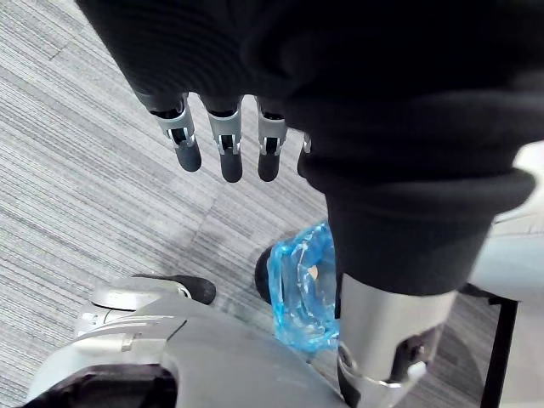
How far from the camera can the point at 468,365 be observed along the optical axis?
0.827 metres

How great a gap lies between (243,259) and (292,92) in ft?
1.901

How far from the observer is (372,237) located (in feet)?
0.194

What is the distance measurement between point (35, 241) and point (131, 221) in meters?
0.161

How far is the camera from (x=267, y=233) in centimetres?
64.7

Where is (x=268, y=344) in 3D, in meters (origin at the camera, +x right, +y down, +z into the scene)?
(-0.004, 0.062, 0.121)

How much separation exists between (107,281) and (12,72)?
1.497 feet

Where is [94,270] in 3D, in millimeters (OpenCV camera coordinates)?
(-357, 112, 506)

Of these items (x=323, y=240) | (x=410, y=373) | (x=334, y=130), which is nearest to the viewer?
(x=334, y=130)

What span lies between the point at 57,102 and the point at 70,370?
24.32 inches

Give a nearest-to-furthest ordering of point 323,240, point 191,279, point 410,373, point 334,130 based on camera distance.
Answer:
point 334,130 → point 410,373 → point 323,240 → point 191,279

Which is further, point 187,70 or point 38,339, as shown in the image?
point 38,339

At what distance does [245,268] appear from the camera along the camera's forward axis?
0.612m

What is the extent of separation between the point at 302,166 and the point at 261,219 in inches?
22.85

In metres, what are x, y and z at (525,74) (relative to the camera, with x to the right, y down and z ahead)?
(0.038, -0.021, 0.038)

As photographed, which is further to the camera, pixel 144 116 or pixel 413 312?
pixel 144 116

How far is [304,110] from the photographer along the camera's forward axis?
0.057m

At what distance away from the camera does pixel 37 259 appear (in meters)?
0.477

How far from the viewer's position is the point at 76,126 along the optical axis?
0.529m

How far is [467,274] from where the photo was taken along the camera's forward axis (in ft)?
0.214

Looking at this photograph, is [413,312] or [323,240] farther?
[323,240]

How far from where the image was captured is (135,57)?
2.69 inches

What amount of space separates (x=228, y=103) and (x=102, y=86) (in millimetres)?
627
